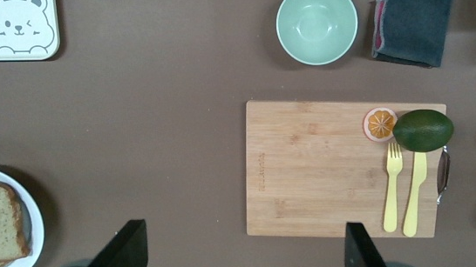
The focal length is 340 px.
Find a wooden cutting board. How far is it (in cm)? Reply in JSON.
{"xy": [316, 176], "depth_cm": 57.4}
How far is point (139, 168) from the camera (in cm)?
59.5
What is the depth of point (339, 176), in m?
0.57
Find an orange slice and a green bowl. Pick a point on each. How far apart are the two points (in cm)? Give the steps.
Orange slice: pixel (378, 123), depth ≈ 55.2 cm
Green bowl: pixel (316, 15), depth ≈ 53.4 cm
Difference across the image ≈ 20.1 cm
Depth difference = 55.2 - 53.4 = 1.8 cm
Straight-line distance = √(difference across the image² + depth difference²) = √(20.1² + 1.8²) = 20.2 cm
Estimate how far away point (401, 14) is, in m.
0.53
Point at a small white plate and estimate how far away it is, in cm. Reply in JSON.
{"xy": [34, 227], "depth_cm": 58.5}
